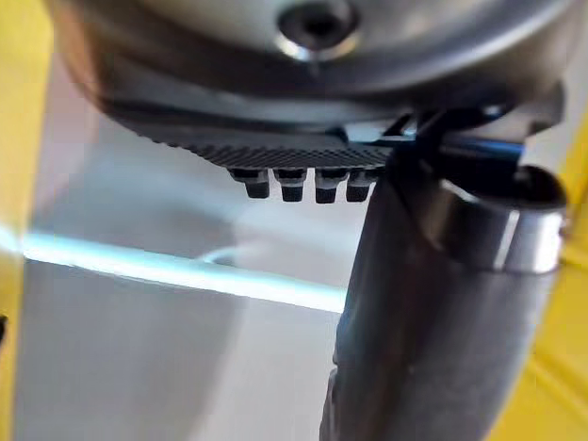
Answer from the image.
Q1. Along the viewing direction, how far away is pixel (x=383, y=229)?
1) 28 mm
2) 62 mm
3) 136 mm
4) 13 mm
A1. 2

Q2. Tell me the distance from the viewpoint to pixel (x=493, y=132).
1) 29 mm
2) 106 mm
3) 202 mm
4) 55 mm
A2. 4

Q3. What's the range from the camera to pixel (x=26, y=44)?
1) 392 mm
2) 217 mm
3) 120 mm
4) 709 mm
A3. 2

